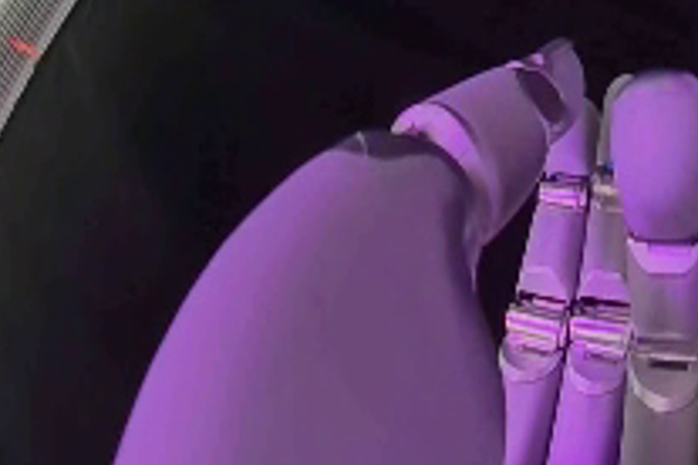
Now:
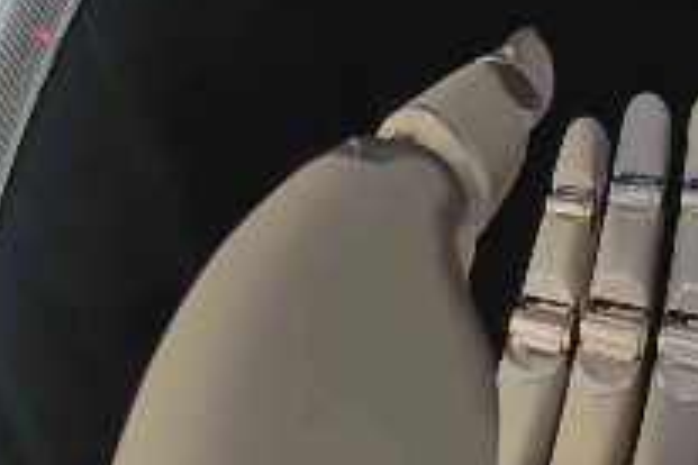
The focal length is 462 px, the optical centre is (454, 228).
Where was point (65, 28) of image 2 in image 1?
[47, 43]
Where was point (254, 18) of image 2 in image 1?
[229, 65]
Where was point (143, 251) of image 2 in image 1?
[101, 279]
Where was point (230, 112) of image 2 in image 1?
[198, 155]
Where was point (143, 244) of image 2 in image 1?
[102, 272]
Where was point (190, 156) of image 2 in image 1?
[155, 193]
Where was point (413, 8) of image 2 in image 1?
[381, 76]
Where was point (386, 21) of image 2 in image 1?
[354, 86]
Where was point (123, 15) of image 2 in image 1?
[104, 40]
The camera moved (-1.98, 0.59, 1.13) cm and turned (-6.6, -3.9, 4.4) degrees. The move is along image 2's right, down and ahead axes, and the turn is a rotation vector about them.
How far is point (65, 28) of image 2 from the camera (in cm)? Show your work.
Same point in image 1: (47, 43)
Lens distortion: too large to triangulate
Depth ≈ 92.3 cm
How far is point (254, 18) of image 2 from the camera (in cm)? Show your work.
Same point in image 1: (229, 65)
Lens distortion: too large to triangulate
Depth ≈ 72.1 cm
